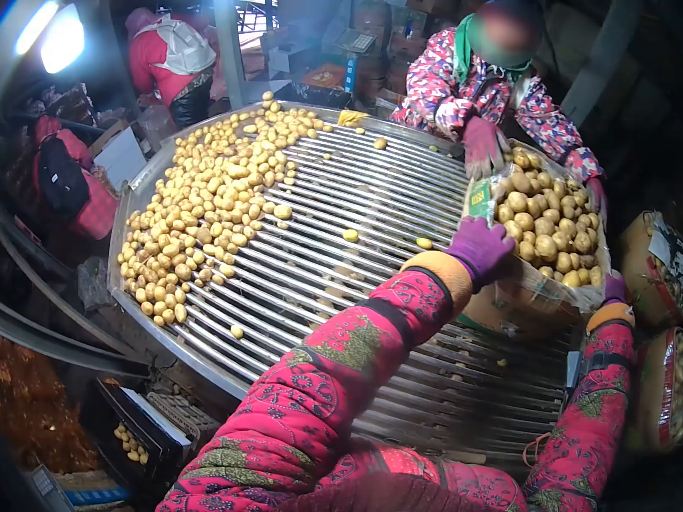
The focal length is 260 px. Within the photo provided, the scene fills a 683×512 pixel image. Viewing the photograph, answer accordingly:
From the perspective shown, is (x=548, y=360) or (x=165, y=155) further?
(x=165, y=155)

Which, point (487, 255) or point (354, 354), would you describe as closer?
point (354, 354)

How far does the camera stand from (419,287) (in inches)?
11.83

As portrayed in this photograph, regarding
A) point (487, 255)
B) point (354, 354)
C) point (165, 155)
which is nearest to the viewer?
point (354, 354)

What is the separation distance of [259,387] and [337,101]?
1444 millimetres

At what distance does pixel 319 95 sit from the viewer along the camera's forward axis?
1303 mm

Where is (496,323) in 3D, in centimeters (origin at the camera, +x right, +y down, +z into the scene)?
(31.9, 14.0, 46.3)

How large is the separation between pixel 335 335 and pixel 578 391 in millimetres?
372

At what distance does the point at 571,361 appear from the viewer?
276 mm

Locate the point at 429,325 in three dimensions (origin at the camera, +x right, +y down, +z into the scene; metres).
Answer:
(0.103, 0.083, 0.291)

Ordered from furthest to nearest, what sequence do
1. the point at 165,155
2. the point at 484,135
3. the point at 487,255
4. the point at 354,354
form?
the point at 165,155 > the point at 484,135 > the point at 487,255 > the point at 354,354

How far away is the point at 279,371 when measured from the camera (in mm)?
230

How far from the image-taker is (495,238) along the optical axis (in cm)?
34.5

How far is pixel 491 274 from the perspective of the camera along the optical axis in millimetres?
351

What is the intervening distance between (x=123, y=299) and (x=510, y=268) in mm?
942

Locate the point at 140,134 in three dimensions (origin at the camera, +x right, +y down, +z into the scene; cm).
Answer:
(-155.8, -92.3, 140.2)

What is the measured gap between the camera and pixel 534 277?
35.7 centimetres

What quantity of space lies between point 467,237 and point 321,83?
1.638 m

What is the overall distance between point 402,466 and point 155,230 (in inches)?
32.94

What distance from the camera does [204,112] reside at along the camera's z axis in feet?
4.894

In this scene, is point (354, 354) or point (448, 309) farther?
point (448, 309)

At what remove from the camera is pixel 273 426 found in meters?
0.176

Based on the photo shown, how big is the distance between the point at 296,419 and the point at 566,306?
47.6cm
